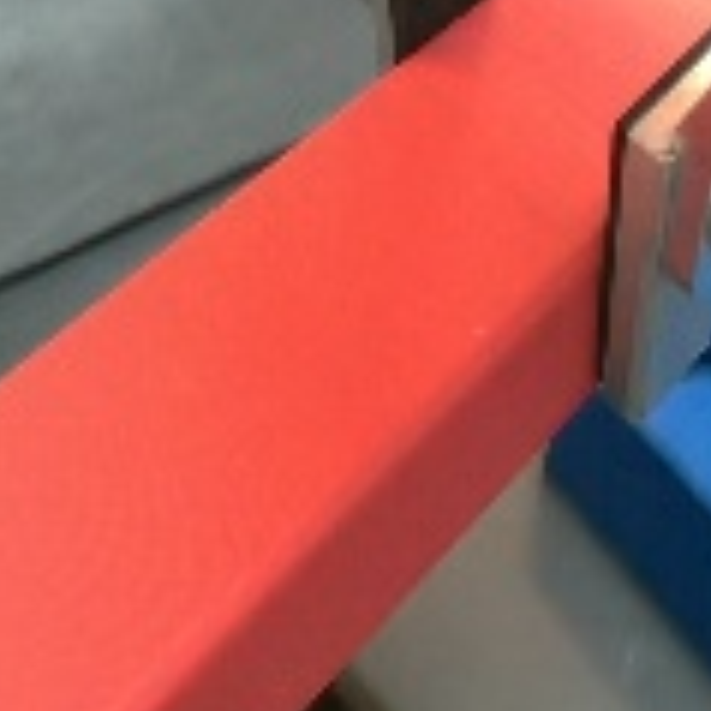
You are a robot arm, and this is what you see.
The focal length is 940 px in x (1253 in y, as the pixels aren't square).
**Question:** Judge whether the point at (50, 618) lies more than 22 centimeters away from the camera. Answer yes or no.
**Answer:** no

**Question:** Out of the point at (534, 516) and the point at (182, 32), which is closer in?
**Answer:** The point at (534, 516), it seems.

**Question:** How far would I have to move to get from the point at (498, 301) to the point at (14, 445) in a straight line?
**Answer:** Roughly 6.3 centimeters in a straight line.

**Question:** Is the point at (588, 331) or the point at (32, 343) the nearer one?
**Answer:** The point at (588, 331) sits closer.

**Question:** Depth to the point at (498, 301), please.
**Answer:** Around 12.6 centimeters.

